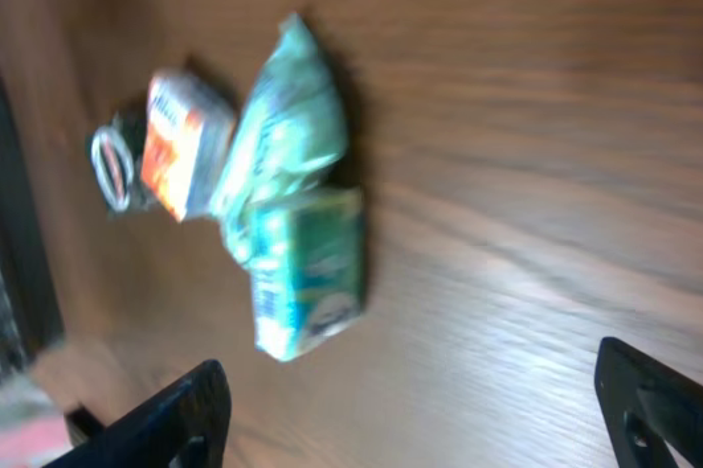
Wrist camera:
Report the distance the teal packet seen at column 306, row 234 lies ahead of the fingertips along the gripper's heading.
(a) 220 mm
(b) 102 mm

b

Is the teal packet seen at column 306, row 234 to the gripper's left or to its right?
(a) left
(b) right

a

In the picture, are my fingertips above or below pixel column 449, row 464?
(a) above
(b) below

a

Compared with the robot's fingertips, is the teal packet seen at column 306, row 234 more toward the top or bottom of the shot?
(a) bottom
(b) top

b

